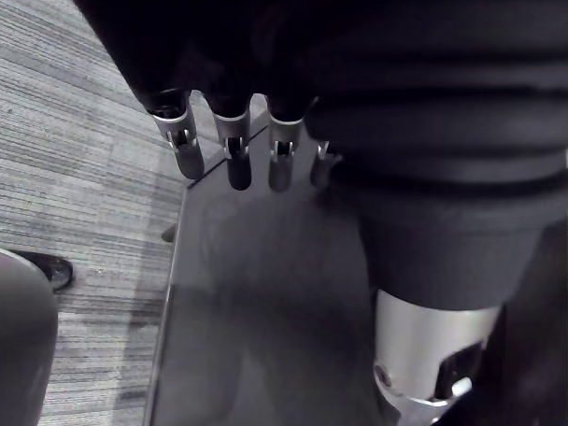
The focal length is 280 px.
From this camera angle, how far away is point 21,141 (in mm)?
494

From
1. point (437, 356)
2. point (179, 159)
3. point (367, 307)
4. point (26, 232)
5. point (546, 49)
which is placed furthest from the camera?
point (26, 232)

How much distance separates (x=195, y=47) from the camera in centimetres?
6.6

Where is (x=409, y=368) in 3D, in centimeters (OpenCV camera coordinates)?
(3.5, 4.3, 7.5)

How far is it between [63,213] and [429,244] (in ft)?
2.029

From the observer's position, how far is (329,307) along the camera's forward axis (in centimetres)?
14.2

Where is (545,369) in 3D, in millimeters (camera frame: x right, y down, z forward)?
(68, 41, 68)

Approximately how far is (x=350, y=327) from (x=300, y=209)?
8.1cm

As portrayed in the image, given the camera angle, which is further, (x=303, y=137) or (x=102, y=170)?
(x=102, y=170)

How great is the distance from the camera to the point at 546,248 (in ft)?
0.243

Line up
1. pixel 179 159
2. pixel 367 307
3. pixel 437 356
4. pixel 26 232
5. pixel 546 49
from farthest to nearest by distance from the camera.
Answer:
pixel 26 232 > pixel 179 159 > pixel 367 307 > pixel 437 356 > pixel 546 49

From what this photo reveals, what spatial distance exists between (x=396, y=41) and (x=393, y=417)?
0.337 ft

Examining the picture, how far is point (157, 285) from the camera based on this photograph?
579mm

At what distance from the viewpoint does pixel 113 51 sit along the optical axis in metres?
0.079

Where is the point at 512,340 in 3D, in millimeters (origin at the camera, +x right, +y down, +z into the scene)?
(65, 36, 76)

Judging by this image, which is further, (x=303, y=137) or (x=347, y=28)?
(x=303, y=137)

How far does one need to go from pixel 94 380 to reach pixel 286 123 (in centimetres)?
61.9

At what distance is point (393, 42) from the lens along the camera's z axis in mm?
48

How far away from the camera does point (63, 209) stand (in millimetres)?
512

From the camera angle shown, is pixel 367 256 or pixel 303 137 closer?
pixel 367 256

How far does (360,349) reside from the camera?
12.1 cm

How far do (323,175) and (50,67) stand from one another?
2.068ft

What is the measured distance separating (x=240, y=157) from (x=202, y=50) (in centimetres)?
10.9
